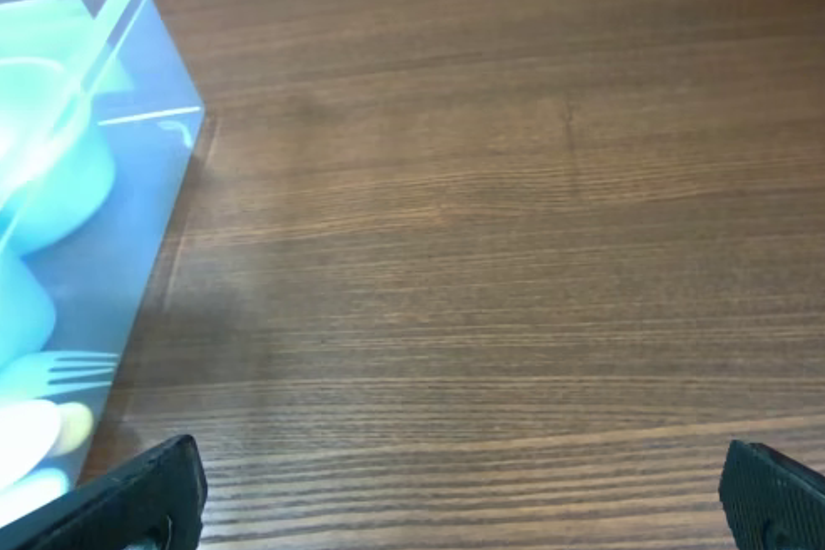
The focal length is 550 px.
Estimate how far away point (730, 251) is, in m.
0.26
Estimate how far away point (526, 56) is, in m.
0.38
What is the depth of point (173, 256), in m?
0.29
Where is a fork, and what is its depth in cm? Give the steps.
Pixel: (40, 375)
Edges: (26, 355), (34, 397)
Apparent span = sqrt((34 - 26)^2 + (397 - 355)^2) = 43 px
Actual span: about 1.8 cm
Distance from the camera = focal length * actual span / apparent span = 550 * 1.8 / 43 = 23.0 cm
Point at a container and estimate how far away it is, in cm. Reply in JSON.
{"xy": [74, 106], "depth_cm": 23.2}
